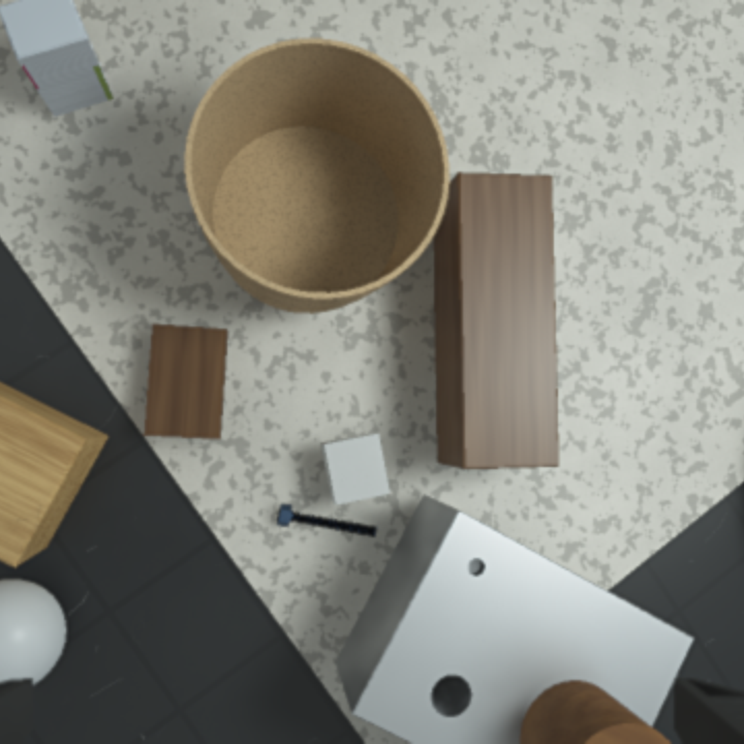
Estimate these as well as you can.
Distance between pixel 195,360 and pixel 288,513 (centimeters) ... 6.9 centimetres
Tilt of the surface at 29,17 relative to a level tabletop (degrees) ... 0°
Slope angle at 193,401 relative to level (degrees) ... 0°
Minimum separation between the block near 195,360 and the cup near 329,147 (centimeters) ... 1.6 centimetres
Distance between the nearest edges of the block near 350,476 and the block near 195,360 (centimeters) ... 3.9 centimetres
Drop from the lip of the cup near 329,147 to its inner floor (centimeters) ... 7.2 centimetres
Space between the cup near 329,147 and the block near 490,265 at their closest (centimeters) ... 1.1 centimetres
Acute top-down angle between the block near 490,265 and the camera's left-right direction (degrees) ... 89°
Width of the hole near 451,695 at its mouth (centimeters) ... 1.4 centimetres
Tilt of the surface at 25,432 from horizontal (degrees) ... 0°
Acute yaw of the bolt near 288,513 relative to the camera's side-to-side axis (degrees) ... 12°
